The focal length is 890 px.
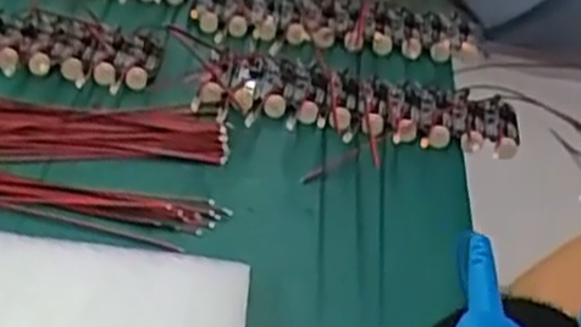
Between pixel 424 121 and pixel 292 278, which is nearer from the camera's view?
pixel 292 278

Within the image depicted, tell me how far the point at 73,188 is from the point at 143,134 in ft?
0.153

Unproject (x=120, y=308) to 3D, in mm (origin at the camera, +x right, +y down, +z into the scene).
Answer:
(-60, 51, 311)

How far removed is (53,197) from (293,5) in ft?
0.684

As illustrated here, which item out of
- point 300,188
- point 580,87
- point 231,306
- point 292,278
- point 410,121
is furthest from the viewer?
point 580,87

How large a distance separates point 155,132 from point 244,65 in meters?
0.080

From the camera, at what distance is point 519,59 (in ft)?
3.158

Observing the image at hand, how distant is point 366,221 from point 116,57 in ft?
0.516

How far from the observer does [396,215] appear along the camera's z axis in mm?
392

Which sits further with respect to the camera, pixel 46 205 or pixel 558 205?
pixel 558 205

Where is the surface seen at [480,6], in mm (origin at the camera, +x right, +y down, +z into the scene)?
(215, -177, 1027)

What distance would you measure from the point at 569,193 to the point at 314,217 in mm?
479

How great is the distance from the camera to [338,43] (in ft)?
1.604

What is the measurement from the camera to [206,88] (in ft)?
1.382

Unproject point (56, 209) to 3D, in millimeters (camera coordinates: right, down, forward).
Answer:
(-95, 19, 357)

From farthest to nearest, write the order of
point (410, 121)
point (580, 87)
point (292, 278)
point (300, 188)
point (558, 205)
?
point (580, 87), point (558, 205), point (410, 121), point (300, 188), point (292, 278)

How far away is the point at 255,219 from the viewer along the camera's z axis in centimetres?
36.8

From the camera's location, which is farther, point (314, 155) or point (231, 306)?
point (314, 155)

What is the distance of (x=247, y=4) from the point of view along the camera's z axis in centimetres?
51.1

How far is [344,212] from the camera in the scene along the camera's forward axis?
382 millimetres

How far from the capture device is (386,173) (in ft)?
1.326

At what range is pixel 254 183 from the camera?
0.383 meters

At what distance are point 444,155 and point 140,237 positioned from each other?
15.4cm
